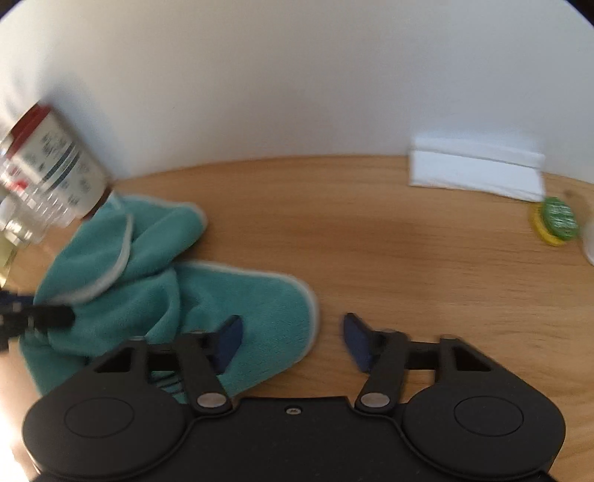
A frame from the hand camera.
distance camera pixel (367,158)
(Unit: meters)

The depth is 0.236m.

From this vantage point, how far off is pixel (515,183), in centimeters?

The depth is 17.5cm.

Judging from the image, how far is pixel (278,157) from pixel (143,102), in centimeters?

I get 15.5cm.

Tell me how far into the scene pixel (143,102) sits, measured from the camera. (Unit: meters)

Maybe 0.210m.

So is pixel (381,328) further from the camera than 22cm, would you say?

no

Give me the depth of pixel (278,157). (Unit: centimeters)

26.5cm.

